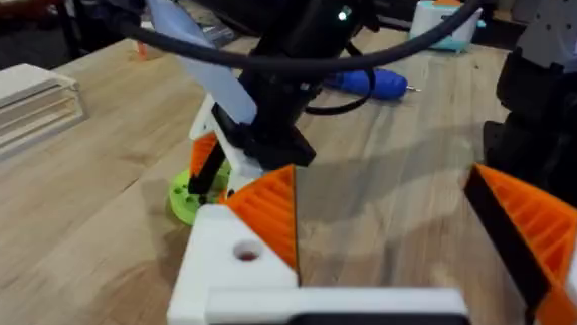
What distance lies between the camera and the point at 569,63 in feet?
1.11

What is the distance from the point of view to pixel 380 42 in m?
0.82

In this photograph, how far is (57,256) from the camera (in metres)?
0.33

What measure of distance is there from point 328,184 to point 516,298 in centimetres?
21.2

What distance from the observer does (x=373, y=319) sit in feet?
0.32

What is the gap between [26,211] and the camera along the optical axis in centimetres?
37.4

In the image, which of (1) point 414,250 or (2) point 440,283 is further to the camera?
(1) point 414,250

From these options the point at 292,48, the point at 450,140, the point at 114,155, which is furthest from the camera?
the point at 450,140

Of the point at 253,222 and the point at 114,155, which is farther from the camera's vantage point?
the point at 114,155

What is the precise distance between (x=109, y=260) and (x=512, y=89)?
1.450ft

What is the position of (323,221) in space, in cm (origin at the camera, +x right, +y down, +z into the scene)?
(3.6, 6.2, 38.2)

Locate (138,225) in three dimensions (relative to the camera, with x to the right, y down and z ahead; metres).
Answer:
(-0.149, 0.063, 0.366)

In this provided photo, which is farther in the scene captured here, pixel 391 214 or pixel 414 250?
pixel 391 214

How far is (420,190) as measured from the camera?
42.8 centimetres

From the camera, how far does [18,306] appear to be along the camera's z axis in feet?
0.97

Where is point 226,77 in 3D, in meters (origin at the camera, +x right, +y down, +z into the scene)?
(-0.042, -0.057, 0.250)

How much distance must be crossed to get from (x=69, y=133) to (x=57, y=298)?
25.6 cm

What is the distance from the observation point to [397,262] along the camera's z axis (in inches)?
13.63

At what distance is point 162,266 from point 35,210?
15.6cm

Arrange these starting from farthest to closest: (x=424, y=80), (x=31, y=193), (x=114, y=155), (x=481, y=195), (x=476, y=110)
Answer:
(x=424, y=80), (x=476, y=110), (x=114, y=155), (x=31, y=193), (x=481, y=195)

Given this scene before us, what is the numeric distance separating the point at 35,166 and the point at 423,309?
46.7cm

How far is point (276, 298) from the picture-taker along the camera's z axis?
0.10m

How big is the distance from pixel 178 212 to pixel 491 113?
0.51 m
